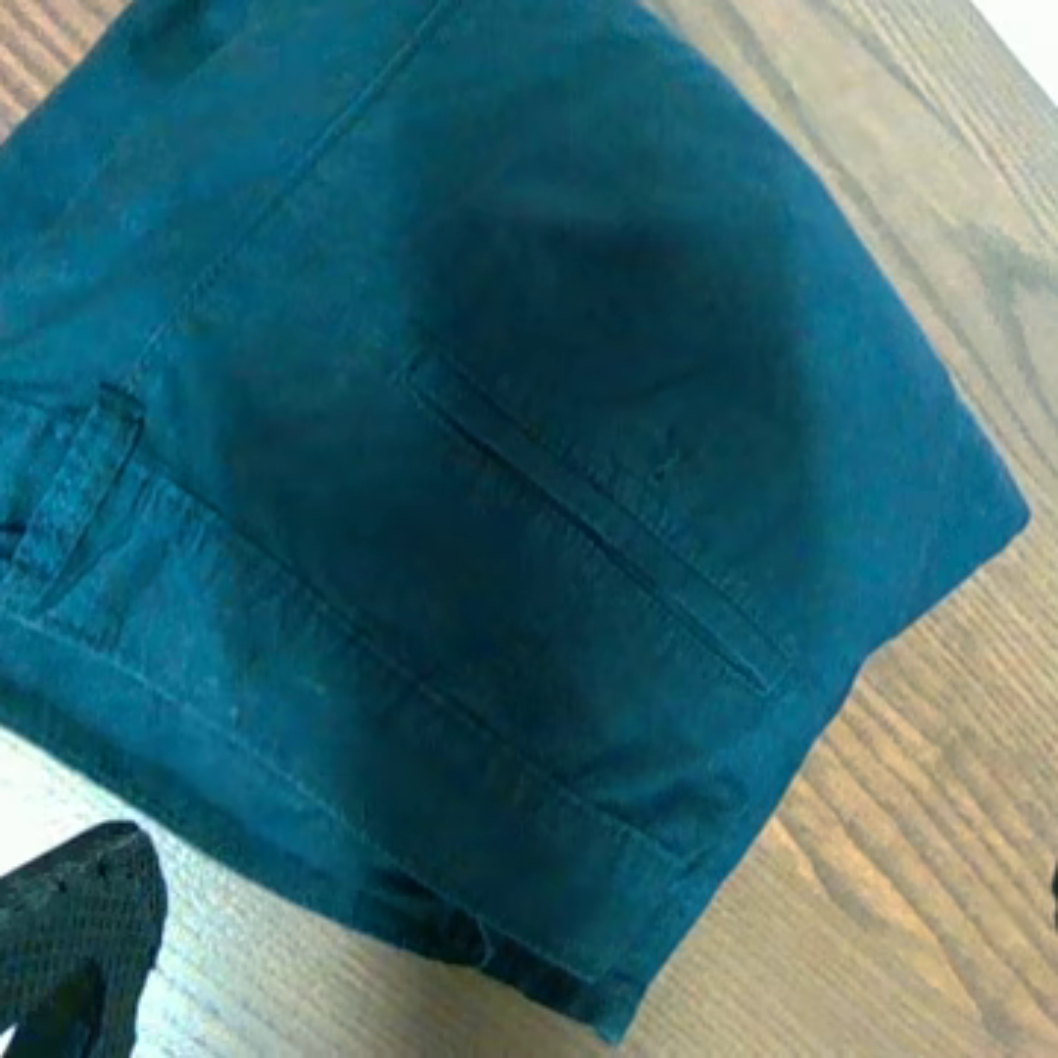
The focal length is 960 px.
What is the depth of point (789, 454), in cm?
27.8
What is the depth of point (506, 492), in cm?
24.4
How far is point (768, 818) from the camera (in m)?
0.319
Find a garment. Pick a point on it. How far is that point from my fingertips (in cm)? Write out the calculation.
Where the fingertips would meet: pixel (601, 868), depth ≈ 9.5 cm
Garment: pixel (386, 409), depth ≈ 23.1 cm
Ahead = object depth − fingertip depth = 23.1 − 9.5 = 13.6 cm
Right of the fingertips ≈ -5.4 cm
Down from the fingertips ≈ -6.3 cm
Straight-line distance = √(ahead² + right² + down²) = √(13.6² + (-5.4)² + (-6.3)²) = 15.9 cm
